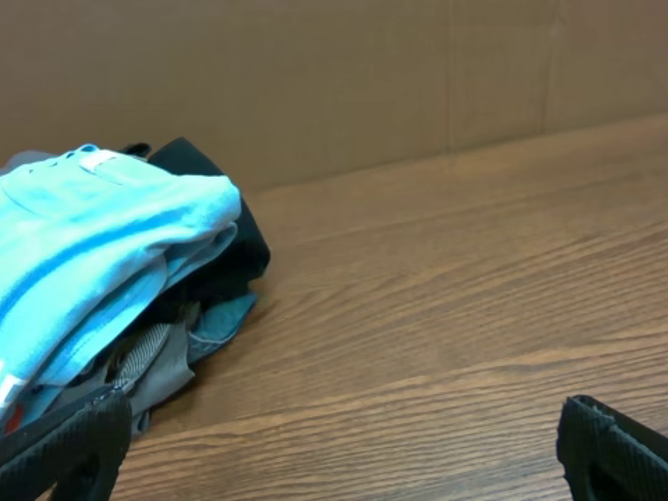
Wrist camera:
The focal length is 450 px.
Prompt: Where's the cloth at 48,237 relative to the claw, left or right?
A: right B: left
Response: B: left

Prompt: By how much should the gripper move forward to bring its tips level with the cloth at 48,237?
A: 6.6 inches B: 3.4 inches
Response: A: 6.6 inches

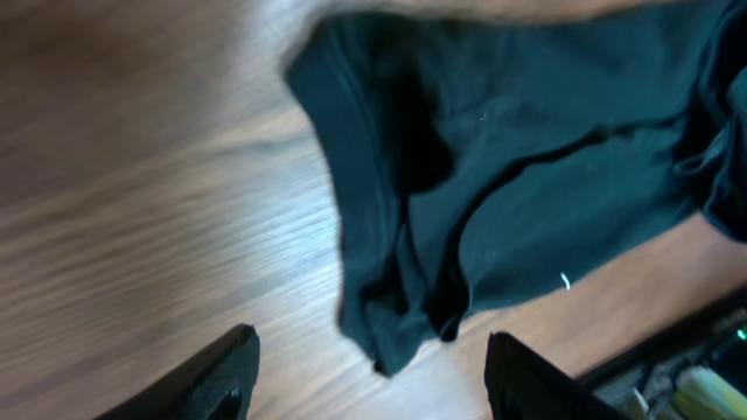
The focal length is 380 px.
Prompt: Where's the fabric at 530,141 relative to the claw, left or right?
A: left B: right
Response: B: right

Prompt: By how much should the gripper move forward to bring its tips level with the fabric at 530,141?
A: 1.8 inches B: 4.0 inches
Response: B: 4.0 inches

